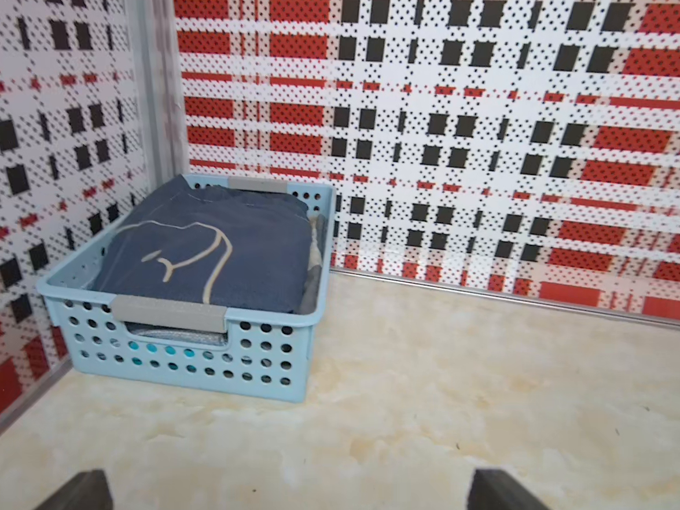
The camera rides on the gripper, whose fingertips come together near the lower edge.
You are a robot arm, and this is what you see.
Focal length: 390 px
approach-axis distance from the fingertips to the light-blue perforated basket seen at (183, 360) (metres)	0.176
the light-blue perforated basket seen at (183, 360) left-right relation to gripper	left
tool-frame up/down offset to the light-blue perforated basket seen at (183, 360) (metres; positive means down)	0.105
